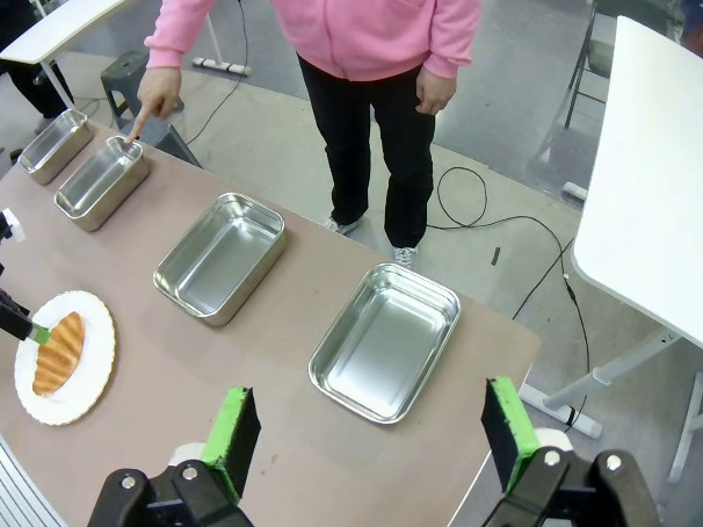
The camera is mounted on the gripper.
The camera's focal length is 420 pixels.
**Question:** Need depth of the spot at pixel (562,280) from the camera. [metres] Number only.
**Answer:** 1.56

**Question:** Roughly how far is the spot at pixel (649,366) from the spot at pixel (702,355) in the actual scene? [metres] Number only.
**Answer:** 0.33

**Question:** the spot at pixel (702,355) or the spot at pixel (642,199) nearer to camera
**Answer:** spot at pixel (642,199)

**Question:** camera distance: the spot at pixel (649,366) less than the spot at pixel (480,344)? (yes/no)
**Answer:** no

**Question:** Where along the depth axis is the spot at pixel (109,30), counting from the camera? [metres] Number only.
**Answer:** 3.08

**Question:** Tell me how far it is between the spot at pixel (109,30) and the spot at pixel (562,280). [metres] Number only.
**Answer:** 4.18

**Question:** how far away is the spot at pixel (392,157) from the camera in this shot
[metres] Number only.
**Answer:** 1.19

